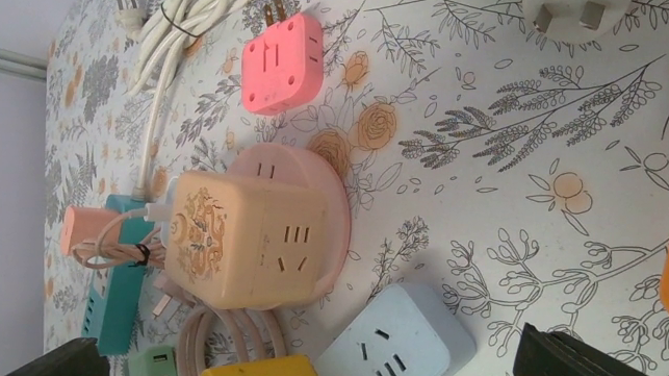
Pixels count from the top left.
Prompt: If someone wrongly assumed the beige cube socket and the pink plug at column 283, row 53 were equally far from the camera, would they underestimate or overestimate how big the pink plug is compared with the beige cube socket?
[A] underestimate
[B] overestimate
Response: A

Prompt: Would a line sliding down from the top of the photo reach the pink plug before the beige cube socket?
[A] yes
[B] no
Response: A

Prompt: A list sorted from nearest to farthest from the camera puts the pink plug before the beige cube socket. Is that order correct or wrong?
[A] correct
[B] wrong
Response: B

Prompt: With y growing downward, would a filter keeping objects whose y is smaller than the y of the beige cube socket keep the pink plug?
[A] no
[B] yes
Response: B

